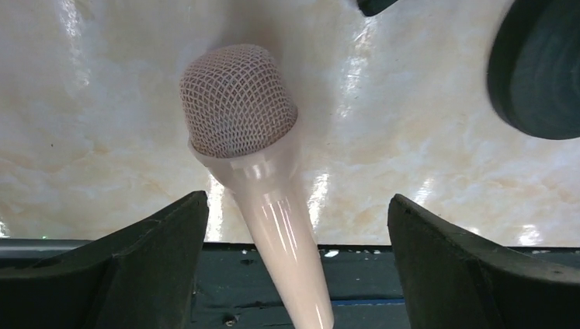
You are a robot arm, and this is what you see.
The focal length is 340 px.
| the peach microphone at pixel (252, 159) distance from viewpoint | 126 mm |
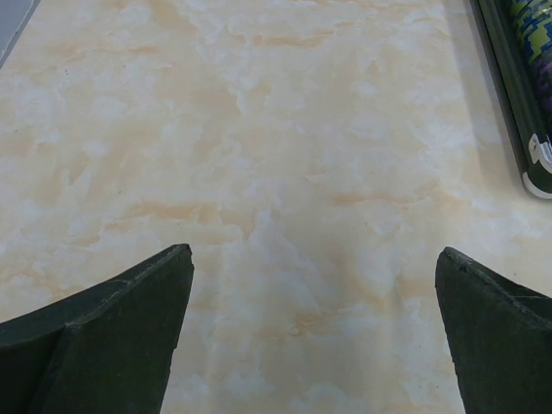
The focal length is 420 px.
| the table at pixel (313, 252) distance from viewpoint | 224 mm |
